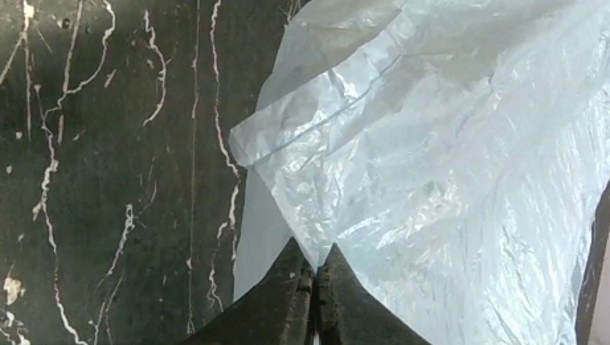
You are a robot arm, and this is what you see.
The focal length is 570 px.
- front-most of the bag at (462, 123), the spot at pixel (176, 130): the bag at (462, 123)
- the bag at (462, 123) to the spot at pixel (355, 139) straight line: 4.6 centimeters
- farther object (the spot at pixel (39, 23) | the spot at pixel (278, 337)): the spot at pixel (39, 23)
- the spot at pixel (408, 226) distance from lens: 18.0 centimeters
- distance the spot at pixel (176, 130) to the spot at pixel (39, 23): 6.2 centimeters
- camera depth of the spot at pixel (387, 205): 17.3 centimeters
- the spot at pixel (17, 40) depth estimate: 17.7 centimeters
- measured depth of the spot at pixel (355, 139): 16.3 centimeters
